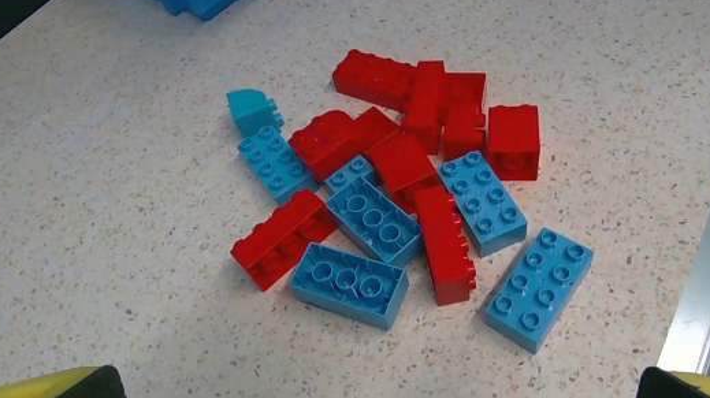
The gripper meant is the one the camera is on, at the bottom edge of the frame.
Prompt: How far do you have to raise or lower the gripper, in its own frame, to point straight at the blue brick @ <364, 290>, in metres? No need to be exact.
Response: 0.12m down

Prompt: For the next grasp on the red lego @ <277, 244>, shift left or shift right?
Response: Left

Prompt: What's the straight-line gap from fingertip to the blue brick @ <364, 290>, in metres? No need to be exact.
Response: 0.22m

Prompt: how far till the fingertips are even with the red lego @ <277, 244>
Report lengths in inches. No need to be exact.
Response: 8in

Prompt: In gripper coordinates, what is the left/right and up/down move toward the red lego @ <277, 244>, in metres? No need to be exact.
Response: 0.06m left / 0.10m down

